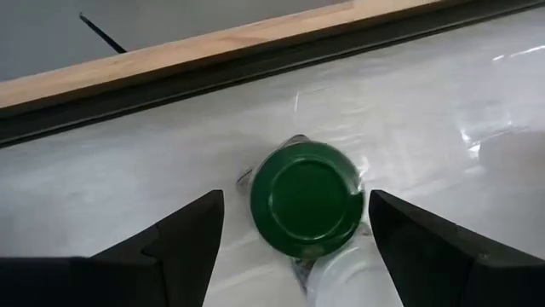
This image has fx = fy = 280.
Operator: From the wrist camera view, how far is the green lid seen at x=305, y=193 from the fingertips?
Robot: Looks like 0.009 metres.
